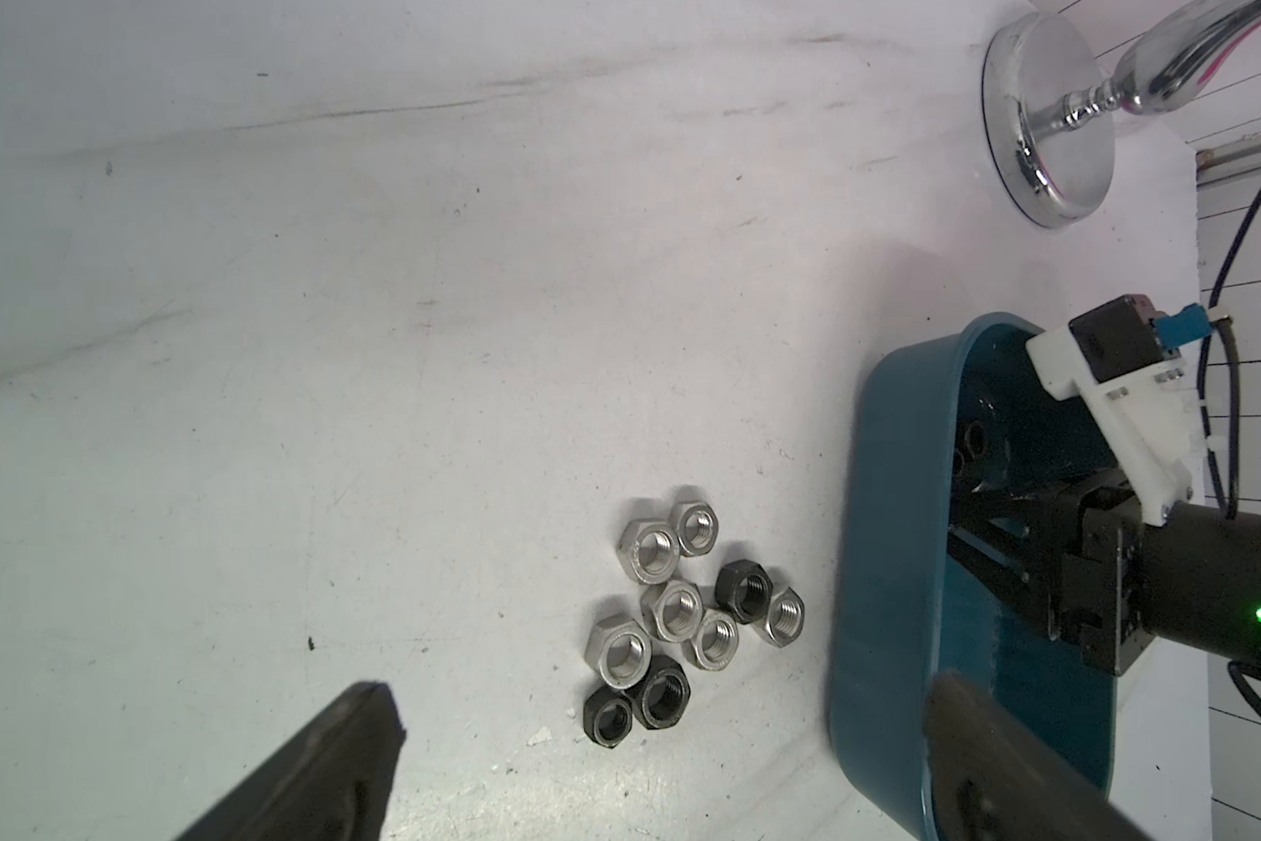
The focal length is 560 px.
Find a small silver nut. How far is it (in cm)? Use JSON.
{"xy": [618, 653], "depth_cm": 23.4}
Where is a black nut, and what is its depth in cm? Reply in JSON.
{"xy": [741, 583], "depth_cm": 26.3}
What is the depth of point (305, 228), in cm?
18.8
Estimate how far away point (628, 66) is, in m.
0.256
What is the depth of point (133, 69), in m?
0.169
